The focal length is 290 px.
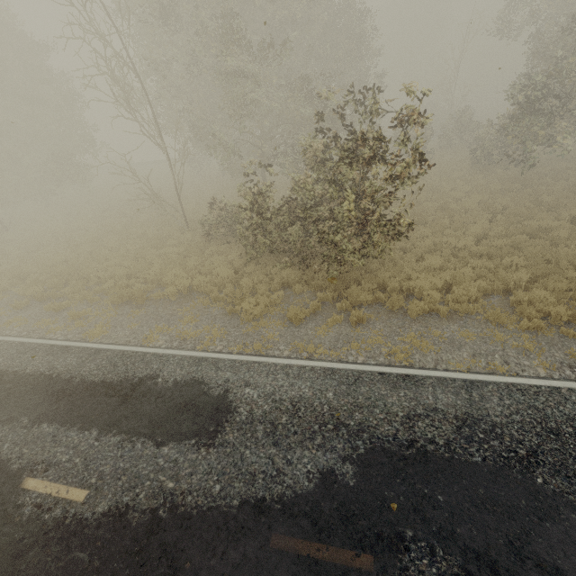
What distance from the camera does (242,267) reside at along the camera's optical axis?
12367 millimetres

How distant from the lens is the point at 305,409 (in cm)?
621

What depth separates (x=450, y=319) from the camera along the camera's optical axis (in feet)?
27.3

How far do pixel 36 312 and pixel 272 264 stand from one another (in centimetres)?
940

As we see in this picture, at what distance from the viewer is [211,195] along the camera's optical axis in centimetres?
2269

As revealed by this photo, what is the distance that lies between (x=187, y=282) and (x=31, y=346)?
519 cm

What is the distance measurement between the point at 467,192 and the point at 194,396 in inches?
732

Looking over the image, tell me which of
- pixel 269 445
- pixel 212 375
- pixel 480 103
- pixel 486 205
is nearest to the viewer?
pixel 269 445

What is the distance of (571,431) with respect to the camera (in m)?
5.23

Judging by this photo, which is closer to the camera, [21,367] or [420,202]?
[21,367]

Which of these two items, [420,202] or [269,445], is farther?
[420,202]

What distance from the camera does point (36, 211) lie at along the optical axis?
947 inches

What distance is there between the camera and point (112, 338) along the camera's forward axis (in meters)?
9.30

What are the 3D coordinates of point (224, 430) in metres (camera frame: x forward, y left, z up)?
(5.97, 1.32, -2.96)

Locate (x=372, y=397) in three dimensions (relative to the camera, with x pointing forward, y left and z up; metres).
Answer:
(6.28, -1.84, -2.38)

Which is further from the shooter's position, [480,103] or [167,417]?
[480,103]

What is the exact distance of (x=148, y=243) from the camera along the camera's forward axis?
16062mm

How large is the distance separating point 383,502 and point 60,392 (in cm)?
787

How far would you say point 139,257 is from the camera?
1420 centimetres

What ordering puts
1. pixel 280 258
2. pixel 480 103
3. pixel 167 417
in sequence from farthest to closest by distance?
1. pixel 480 103
2. pixel 280 258
3. pixel 167 417

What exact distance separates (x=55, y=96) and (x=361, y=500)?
30.9m

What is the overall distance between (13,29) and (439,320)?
3352 cm
